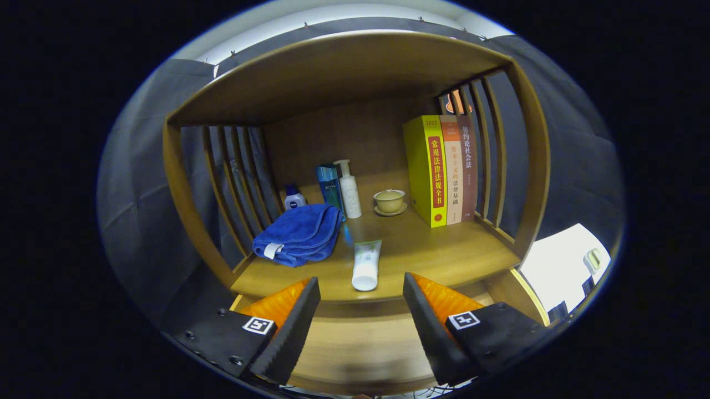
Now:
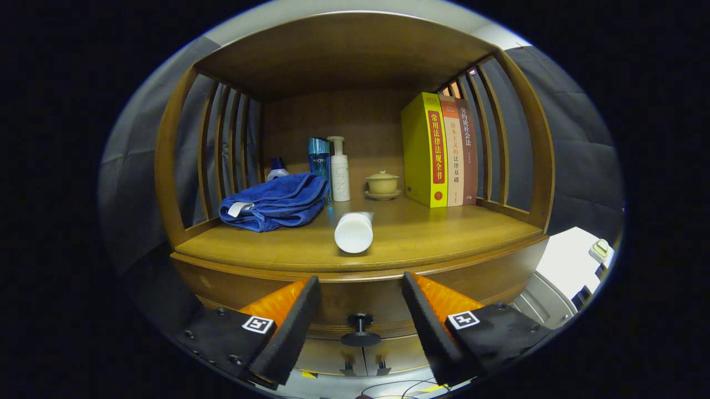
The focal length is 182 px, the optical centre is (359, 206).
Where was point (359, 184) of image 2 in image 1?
[369, 200]
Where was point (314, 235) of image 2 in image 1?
[336, 270]
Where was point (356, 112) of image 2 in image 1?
[357, 129]
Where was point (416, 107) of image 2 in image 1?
[417, 129]
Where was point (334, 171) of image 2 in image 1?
[345, 193]
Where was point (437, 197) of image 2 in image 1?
[437, 219]
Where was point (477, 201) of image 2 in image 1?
[474, 218]
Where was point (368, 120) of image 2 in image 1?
[370, 137]
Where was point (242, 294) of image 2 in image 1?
hidden
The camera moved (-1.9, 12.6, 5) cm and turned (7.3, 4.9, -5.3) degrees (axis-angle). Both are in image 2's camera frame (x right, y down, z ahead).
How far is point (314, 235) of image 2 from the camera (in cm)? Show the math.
Same point in image 1: (336, 270)
Lens distortion: too large to triangulate
Estimated depth ≈ 25.6 cm
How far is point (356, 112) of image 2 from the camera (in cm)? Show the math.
Same point in image 1: (357, 129)
Lens distortion: too large to triangulate
Estimated depth ≈ 48.3 cm
